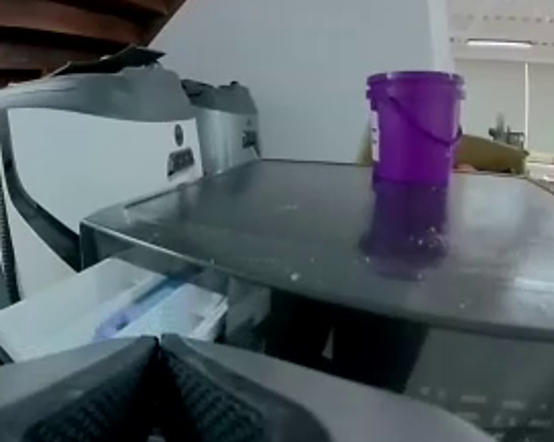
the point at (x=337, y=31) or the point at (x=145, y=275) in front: The point at (x=145, y=275)
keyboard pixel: Keyboard not found
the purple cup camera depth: 48.7 centimetres
